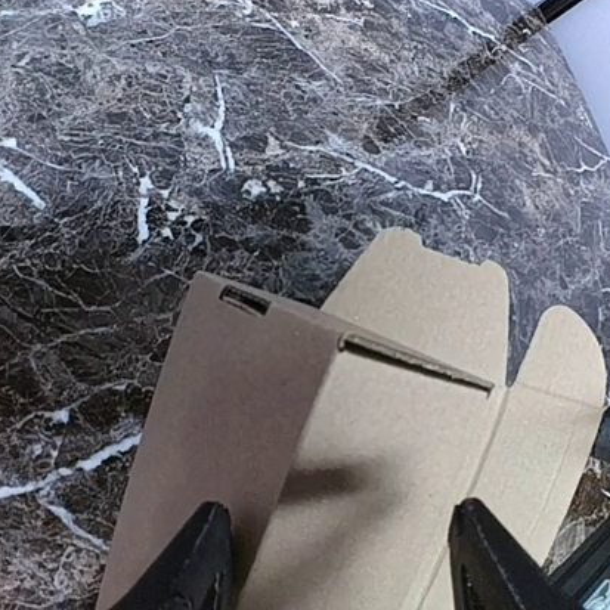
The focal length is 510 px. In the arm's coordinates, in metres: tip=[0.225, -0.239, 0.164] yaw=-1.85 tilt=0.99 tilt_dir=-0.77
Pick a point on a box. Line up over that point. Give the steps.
Box: at (340, 424)
Where the gripper would land: (340, 524)
Gap right in the picture ≈ -0.006 m
Gap up in the picture ≈ 0.021 m
Picture right, in the arm's axes = (cos(yaw), sin(yaw)) = (cos(-1.85), sin(-1.85)) = (-0.276, -0.961)
Picture up, in the arm's axes = (-sin(yaw), cos(yaw)) = (0.961, -0.276)
Move = gap right × picture right + gap up × picture up = -0.006 × (-0.276, -0.961) + 0.021 × (0.961, -0.276) = (0.022, 0.000) m
Goal = tip + move = (0.225, -0.239) + (0.022, 0.000) = (0.247, -0.239) m
Distance to move = √(0.022² + 0.000²) = 0.022 m
Already lined up (within 0.02 m)? 0.022 ≥ 0.02, so no
